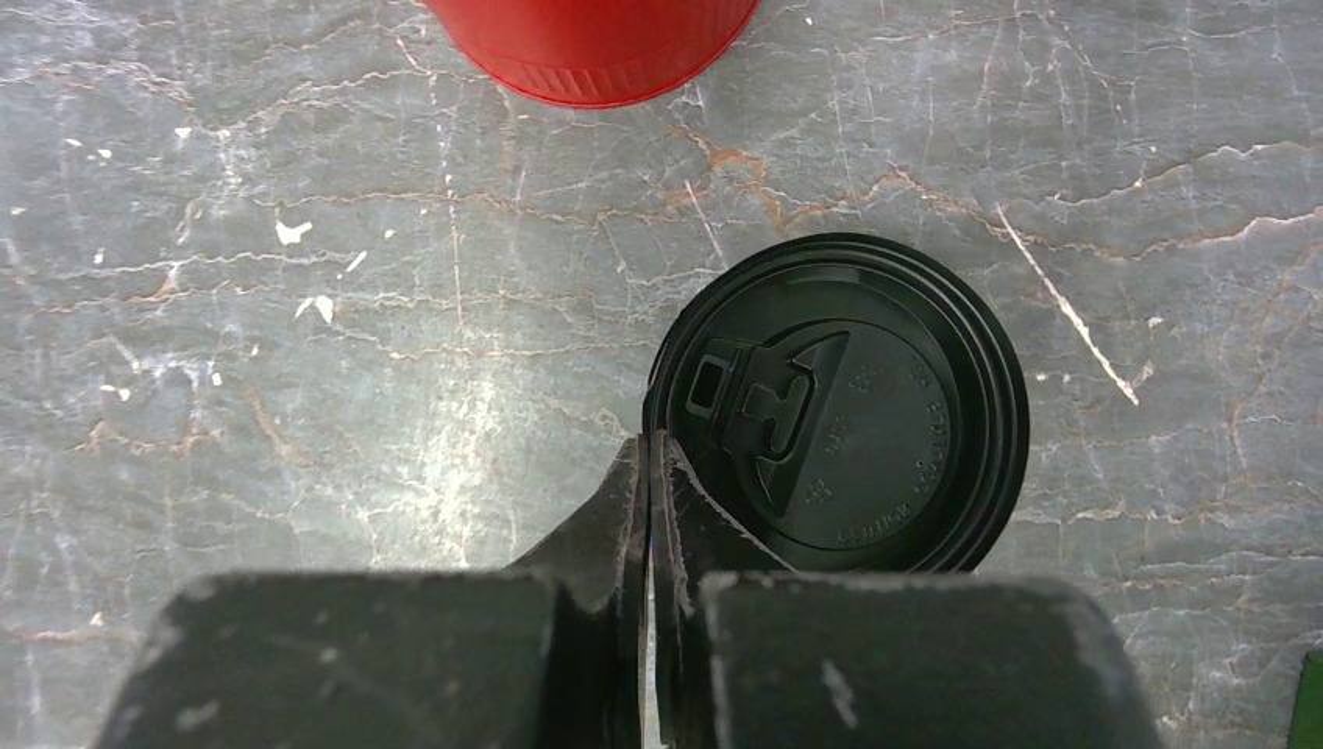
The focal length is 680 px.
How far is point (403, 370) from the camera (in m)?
0.205
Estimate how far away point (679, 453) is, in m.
0.133
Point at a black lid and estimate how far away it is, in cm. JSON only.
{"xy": [838, 401], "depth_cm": 17.0}
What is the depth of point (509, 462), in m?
0.204
